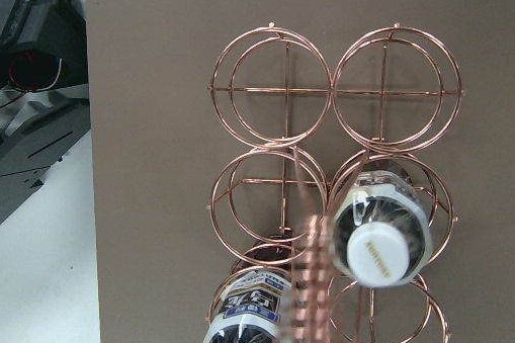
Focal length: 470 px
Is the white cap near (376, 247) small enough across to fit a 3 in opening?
yes
